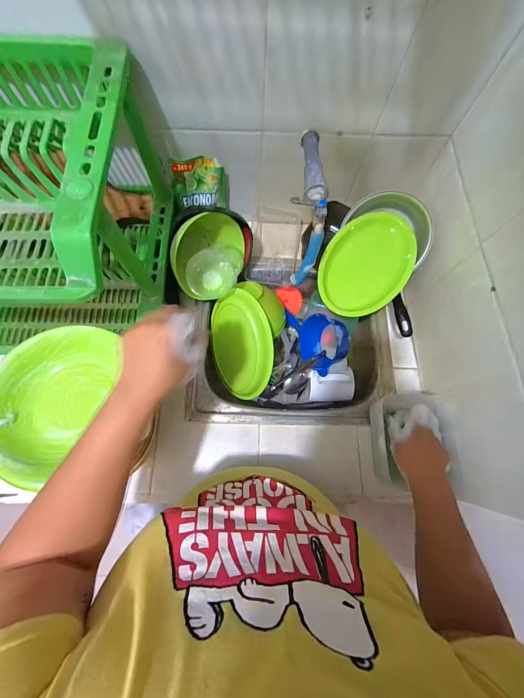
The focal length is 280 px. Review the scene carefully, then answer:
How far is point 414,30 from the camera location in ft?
1.232

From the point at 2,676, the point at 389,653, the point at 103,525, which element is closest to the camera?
the point at 2,676

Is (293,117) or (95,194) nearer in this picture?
(95,194)

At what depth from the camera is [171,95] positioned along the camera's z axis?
0.449 metres

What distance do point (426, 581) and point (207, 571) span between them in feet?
1.076

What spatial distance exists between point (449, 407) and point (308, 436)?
263 millimetres

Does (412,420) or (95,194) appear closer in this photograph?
(95,194)

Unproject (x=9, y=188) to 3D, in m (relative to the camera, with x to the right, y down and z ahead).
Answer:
(-0.355, -0.225, 0.396)

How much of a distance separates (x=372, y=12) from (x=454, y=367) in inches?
20.65

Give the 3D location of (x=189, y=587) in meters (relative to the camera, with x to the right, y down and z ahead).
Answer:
(-0.058, 0.189, 0.224)

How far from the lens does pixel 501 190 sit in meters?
0.402

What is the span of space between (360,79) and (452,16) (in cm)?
11.8

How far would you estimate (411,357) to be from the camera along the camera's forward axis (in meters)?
0.623

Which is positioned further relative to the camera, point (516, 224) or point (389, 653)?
point (516, 224)

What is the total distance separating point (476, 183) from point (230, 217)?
42.3 cm

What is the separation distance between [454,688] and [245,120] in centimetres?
69.9

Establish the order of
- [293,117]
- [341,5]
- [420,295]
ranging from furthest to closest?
[420,295] > [293,117] > [341,5]

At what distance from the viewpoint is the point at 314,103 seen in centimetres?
45.5

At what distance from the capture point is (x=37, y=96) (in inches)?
17.20

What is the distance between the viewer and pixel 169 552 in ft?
0.841

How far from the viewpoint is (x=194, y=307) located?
0.636 meters

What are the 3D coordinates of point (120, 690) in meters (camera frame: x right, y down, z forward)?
(-0.079, 0.190, 0.156)

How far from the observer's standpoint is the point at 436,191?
54.8 centimetres
